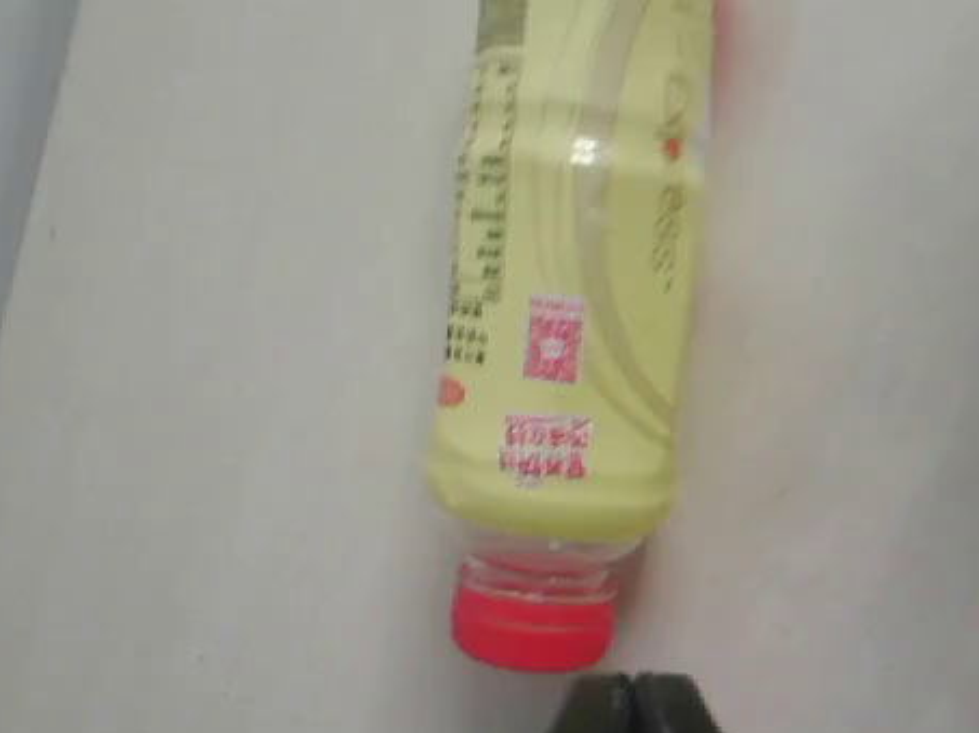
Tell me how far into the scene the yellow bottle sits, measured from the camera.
22.8 centimetres

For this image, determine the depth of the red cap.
25.1 centimetres

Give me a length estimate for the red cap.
3.9 centimetres

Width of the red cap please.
1.7 centimetres

